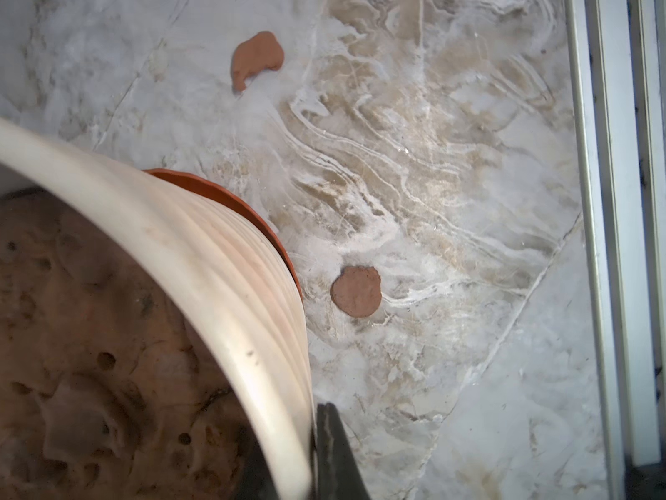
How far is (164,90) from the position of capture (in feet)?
0.685

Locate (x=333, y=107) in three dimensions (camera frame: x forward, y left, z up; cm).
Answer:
(22.4, 0.1, 10.3)

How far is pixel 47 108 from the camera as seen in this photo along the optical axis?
20.0cm

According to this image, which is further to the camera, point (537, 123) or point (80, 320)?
point (537, 123)

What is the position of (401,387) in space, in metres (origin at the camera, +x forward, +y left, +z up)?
(0.242, -0.056, -0.110)

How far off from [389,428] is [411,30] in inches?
11.83

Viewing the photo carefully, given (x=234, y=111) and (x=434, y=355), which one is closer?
(x=234, y=111)

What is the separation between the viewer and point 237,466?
9.8 cm

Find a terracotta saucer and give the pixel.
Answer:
(231, 198)

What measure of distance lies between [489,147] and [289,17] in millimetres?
181

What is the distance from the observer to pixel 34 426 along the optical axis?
90 millimetres

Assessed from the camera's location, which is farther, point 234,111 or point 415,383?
point 415,383

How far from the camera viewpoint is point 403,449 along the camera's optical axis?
0.246m

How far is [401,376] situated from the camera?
242 mm

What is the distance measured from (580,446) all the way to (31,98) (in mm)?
530

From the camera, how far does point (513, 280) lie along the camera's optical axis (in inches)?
9.74

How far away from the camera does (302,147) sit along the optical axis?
0.731 ft

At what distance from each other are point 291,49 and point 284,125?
53 millimetres
